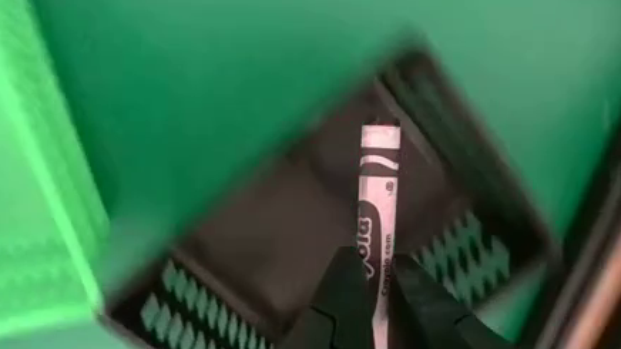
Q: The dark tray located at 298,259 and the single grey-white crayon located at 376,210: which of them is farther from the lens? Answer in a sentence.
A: The dark tray, it's more distant.
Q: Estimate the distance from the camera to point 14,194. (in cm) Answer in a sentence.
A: Its depth is about 21.0 centimetres.
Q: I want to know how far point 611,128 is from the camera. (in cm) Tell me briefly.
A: Looks like 21.6 centimetres.
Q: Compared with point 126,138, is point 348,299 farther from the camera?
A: no
